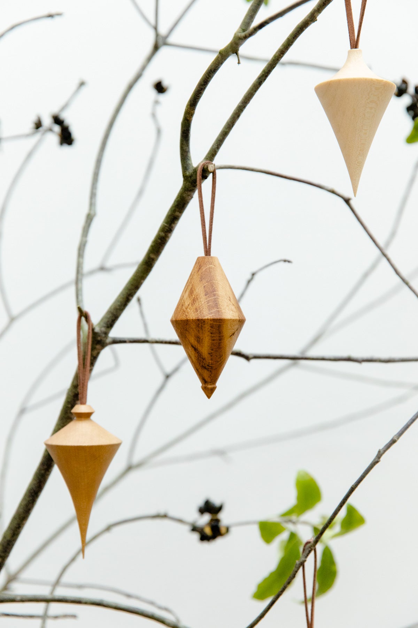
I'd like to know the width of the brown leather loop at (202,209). 0.4 in
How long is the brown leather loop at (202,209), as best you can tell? 2.2 in
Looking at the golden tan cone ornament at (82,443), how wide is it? 1.8 in
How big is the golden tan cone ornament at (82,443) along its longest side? 5.6 in
